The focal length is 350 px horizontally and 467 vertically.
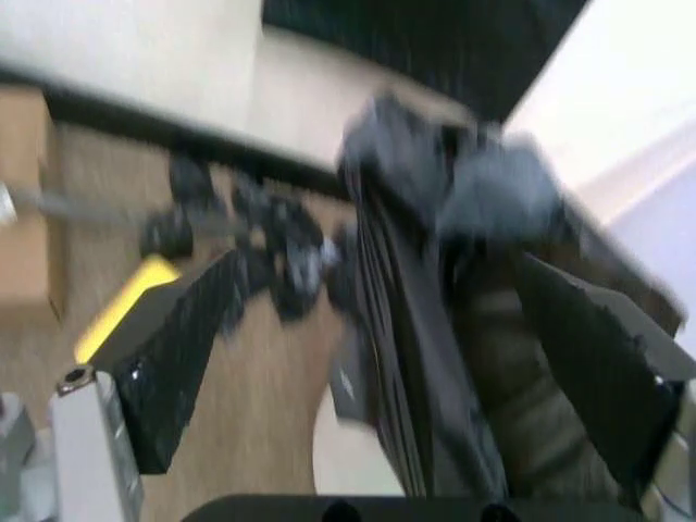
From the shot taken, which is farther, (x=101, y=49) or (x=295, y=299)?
(x=295, y=299)

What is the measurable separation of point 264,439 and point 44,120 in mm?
378

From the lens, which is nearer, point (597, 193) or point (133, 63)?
point (133, 63)

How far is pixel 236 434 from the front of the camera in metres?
0.426

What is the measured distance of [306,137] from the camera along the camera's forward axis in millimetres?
516

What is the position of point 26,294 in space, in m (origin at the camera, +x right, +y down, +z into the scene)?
(-0.315, 0.022, 0.346)

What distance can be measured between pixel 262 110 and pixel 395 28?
197 mm

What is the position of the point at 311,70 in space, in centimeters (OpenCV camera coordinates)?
(-4.2, -18.0, 43.5)

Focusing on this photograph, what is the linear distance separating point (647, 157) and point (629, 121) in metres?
0.099

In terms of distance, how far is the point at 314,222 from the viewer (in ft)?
1.843

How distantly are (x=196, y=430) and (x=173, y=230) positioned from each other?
0.184 metres

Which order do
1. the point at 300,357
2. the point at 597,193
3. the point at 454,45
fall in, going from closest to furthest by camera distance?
the point at 454,45, the point at 300,357, the point at 597,193

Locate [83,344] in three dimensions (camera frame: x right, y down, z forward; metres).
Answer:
(-0.299, 0.068, 0.400)

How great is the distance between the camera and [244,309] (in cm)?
47.3

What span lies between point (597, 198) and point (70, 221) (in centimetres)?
85.5

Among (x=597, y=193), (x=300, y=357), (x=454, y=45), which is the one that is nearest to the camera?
(x=454, y=45)

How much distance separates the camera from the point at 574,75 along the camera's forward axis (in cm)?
46.8

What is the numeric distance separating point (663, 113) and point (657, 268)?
20.3 centimetres

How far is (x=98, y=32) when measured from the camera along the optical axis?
0.373 m

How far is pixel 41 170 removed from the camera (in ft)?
1.263

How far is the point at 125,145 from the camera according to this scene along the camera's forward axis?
1.623 ft

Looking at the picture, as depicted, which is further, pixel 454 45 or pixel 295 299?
pixel 295 299

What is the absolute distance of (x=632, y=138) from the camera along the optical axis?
0.557m
